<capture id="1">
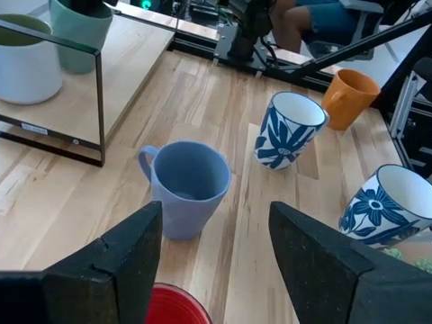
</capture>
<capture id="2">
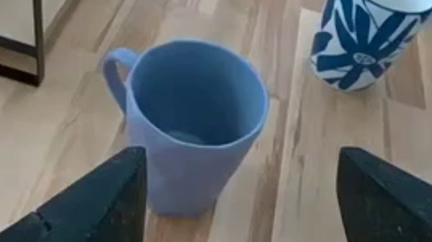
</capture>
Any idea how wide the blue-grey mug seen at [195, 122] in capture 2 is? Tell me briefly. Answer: The blue-grey mug seen at [195, 122] in capture 2 is approximately 9.3 cm in width.
